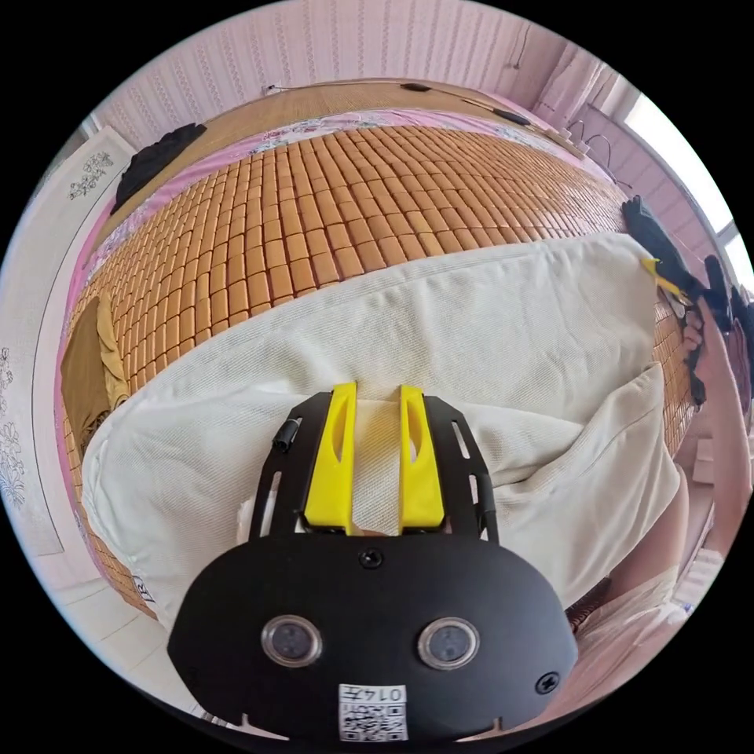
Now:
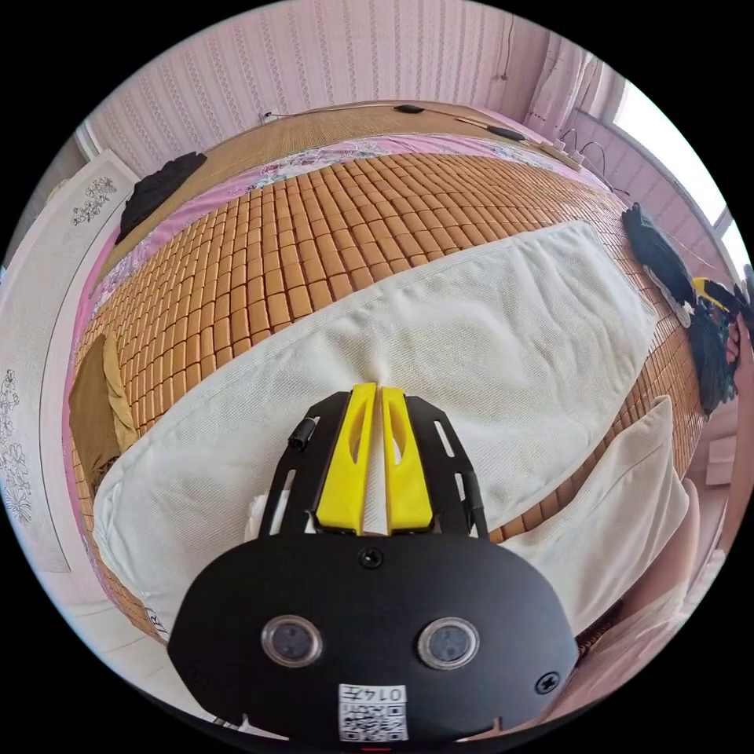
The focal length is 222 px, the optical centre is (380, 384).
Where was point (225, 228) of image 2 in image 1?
[225, 187]
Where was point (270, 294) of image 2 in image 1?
[268, 240]
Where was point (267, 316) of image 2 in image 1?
[263, 260]
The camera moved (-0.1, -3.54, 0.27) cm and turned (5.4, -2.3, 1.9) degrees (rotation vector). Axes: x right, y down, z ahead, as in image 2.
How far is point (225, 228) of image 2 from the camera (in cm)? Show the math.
Same point in image 1: (225, 187)
Lens distortion: too large to triangulate
Depth ≈ 25.1 cm
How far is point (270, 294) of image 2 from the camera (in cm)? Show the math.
Same point in image 1: (268, 240)
Lens distortion: too large to triangulate
Depth ≈ 20.8 cm
